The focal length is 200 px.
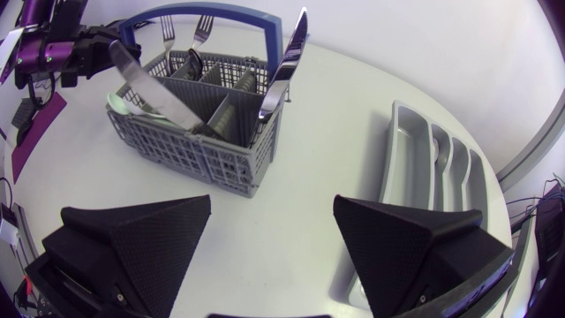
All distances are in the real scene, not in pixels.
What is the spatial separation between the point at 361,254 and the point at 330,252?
18.5 cm

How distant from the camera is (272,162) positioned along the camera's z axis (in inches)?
11.94

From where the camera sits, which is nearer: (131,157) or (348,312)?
(348,312)

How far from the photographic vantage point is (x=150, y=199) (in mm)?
250

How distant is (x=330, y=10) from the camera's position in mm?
465

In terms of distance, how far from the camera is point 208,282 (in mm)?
196

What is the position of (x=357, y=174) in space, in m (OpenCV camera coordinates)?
(0.132, 0.041, 0.302)

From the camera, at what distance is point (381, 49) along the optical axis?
0.487m

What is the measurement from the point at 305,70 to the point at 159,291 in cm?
49.5

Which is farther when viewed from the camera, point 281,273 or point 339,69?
point 339,69

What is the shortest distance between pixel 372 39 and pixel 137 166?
65.8cm

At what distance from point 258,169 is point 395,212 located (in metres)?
0.183

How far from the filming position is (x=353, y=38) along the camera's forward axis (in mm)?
504

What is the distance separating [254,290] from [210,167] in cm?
16.0

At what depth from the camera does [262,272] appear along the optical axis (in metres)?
0.211

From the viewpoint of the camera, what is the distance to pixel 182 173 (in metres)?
0.280

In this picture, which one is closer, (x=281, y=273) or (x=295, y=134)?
(x=281, y=273)

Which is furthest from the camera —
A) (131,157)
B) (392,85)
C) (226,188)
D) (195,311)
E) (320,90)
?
(392,85)

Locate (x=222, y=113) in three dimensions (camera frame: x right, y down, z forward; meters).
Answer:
(-0.063, -0.043, 0.233)

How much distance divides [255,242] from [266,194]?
0.068 m

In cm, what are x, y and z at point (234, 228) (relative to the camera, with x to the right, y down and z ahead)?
(-5.2, 10.2, 24.2)

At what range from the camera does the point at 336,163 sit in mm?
311

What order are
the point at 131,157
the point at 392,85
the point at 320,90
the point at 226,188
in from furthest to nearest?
the point at 392,85 > the point at 320,90 > the point at 131,157 > the point at 226,188
